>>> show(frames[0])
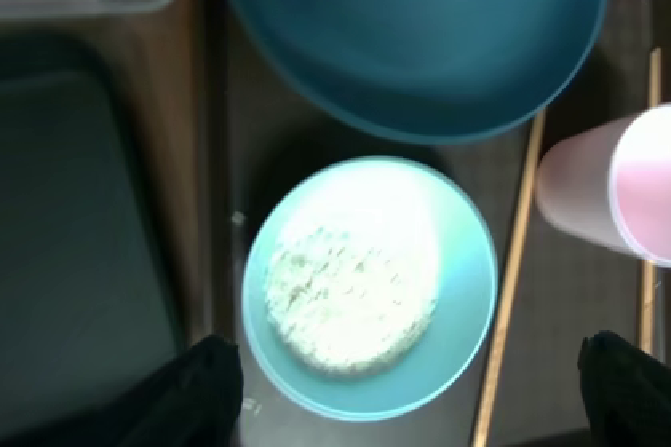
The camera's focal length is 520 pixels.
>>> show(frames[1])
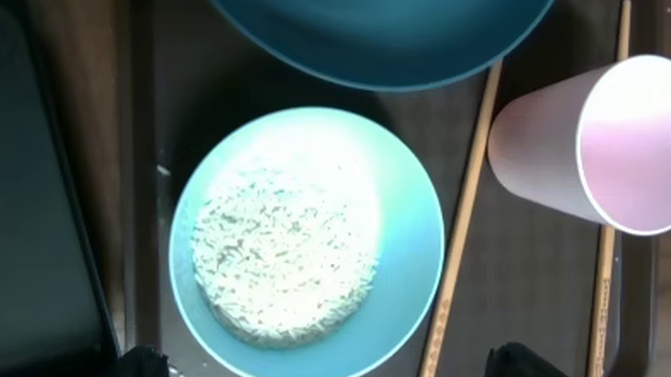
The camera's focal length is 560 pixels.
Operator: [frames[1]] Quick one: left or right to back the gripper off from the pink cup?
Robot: left
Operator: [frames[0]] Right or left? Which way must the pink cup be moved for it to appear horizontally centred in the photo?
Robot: left
